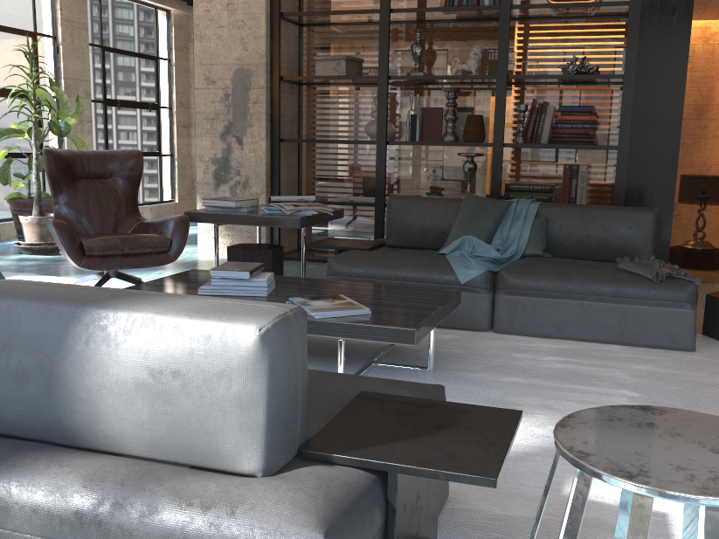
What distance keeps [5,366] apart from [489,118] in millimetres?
5551

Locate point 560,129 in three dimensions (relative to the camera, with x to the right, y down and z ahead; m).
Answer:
(1.60, -1.11, 6.21)

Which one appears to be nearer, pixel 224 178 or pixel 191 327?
pixel 191 327

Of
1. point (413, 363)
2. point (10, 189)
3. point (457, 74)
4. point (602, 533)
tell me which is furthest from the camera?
point (10, 189)

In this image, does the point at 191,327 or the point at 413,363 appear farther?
the point at 413,363

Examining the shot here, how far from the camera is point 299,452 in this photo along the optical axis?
1596mm

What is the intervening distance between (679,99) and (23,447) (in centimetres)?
524

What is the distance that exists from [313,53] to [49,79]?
2379mm

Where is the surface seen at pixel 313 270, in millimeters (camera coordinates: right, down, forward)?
(-376, 8, 6294)

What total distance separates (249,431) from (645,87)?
503cm

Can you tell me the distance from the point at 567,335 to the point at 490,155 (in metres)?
2.89

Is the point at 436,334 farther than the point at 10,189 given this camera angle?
No

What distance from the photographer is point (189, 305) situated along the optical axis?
1.57 meters

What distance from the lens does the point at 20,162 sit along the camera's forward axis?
799 cm

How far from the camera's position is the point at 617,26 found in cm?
623

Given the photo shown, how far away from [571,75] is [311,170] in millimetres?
2513

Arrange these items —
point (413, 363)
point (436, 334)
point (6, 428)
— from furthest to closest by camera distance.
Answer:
point (436, 334) → point (413, 363) → point (6, 428)

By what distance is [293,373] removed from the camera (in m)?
1.54

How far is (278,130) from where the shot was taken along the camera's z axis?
6603mm

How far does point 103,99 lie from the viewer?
920 cm

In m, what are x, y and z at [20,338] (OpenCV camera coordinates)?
(-0.71, 0.14, 1.62)

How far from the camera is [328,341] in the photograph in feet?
13.1

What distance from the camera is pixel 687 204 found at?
10865mm
